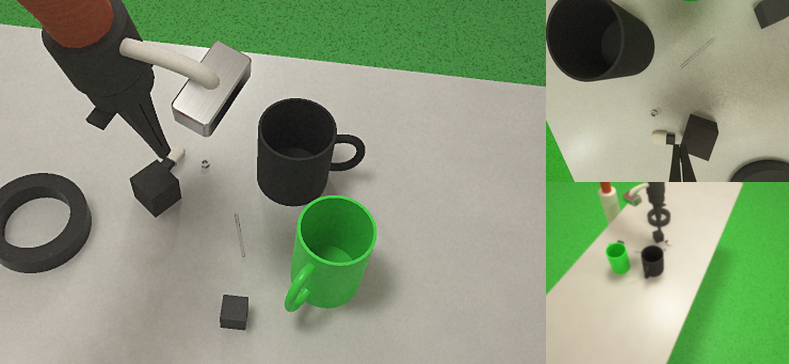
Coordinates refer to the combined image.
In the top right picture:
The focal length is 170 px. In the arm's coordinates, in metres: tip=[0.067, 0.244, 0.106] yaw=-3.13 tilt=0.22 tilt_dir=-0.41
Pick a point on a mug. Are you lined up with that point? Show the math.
Mug: at (597, 40)
Spot straight below the gripper: (686, 125)
Offset right in the image ≈ -0.128 m
Offset up in the image ≈ 0.117 m
Image right, in the arm's axes = (cos(yaw), sin(yaw)) = (cos(-3.13), sin(-3.13)) = (-1.000, -0.012)
Image up, in the arm's axes = (-sin(yaw), cos(yaw)) = (0.012, -1.000)
Move = offset right * image right + offset up * image up = -0.128 * (-1.000, -0.012) + 0.117 * (0.012, -1.000) = (0.129, -0.115) m
New position = tip + move = (0.067, 0.244) + (0.129, -0.115) = (0.196, 0.129) m
Distance to move = sqrt(0.129^2 + (-0.115)^2) = 0.173 m
Lined up (within 0.02 m)? 0.173 >= 0.02, so no
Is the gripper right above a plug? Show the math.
Plug: at (663, 138)
Spot straight below the gripper: (686, 125)
Offset right in the image ≈ -0.031 m
Offset up in the image ≈ -0.019 m
Image right, in the arm's axes = (cos(yaw), sin(yaw)) = (cos(-3.13), sin(-3.13)) = (-1.000, -0.012)
Image up, in the arm's axes = (-sin(yaw), cos(yaw)) = (0.012, -1.000)
Move = offset right * image right + offset up * image up = -0.031 * (-1.000, -0.012) + (-0.019) * (0.012, -1.000) = (0.031, 0.019) m
New position = tip + move = (0.067, 0.244) + (0.031, 0.019) = (0.098, 0.263) m
Distance to move = sqrt(0.031^2 + 0.019^2) = 0.036 m
Lined up (within 0.02 m)? 0.036 >= 0.02, so no
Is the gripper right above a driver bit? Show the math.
Driver bit: at (697, 53)
Spot straight below the gripper: (686, 125)
Offset right in the image ≈ 0.011 m
Offset up in the image ≈ 0.101 m
Image right, in the arm's axes = (cos(yaw), sin(yaw)) = (cos(-3.13), sin(-3.13)) = (-1.000, -0.012)
Image up, in the arm's axes = (-sin(yaw), cos(yaw)) = (0.012, -1.000)
Move = offset right * image right + offset up * image up = 0.011 * (-1.000, -0.012) + 0.101 * (0.012, -1.000) = (-0.010, -0.101) m
New position = tip + move = (0.067, 0.244) + (-0.010, -0.101) = (0.057, 0.143) m
Distance to move = sqrt((-0.010)^2 + (-0.101)^2) = 0.101 m
Lined up (within 0.02 m)? 0.101 >= 0.02, so no
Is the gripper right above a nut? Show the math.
Nut: at (652, 115)
Spot straight below the gripper: (686, 125)
Offset right in the image ≈ -0.050 m
Offset up in the image ≈ 0.012 m
Image right, in the arm's axes = (cos(yaw), sin(yaw)) = (cos(-3.13), sin(-3.13)) = (-1.000, -0.012)
Image up, in the arm's axes = (-sin(yaw), cos(yaw)) = (0.012, -1.000)
Move = offset right * image right + offset up * image up = -0.050 * (-1.000, -0.012) + 0.012 * (0.012, -1.000) = (0.050, -0.011) m
New position = tip + move = (0.067, 0.244) + (0.050, -0.011) = (0.117, 0.233) m
Distance to move = sqrt(0.050^2 + (-0.011)^2) = 0.051 m
Lined up (within 0.02 m)? 0.051 >= 0.02, so no
